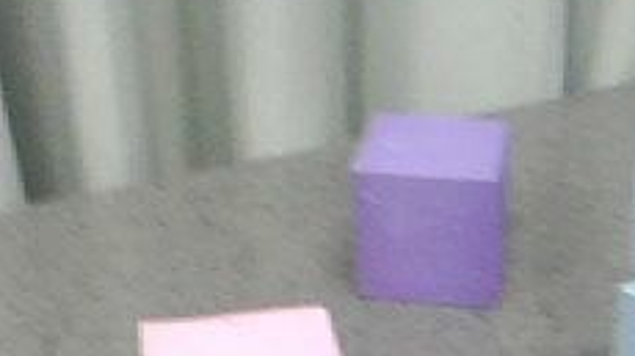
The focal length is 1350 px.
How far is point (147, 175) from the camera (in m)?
0.699
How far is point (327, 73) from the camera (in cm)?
71.0
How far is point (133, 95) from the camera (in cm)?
67.2
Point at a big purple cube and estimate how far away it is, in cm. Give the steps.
Location: (432, 175)
Endpoints: (426, 301), (433, 116)
Span in the image = √((433 − 426)² + (301 − 116)²) = 185 px
True span ≈ 8.1 cm
Distance from the camera = focal length × true span / span in the image = 1350 × 8.1 / 185 = 59.1 cm
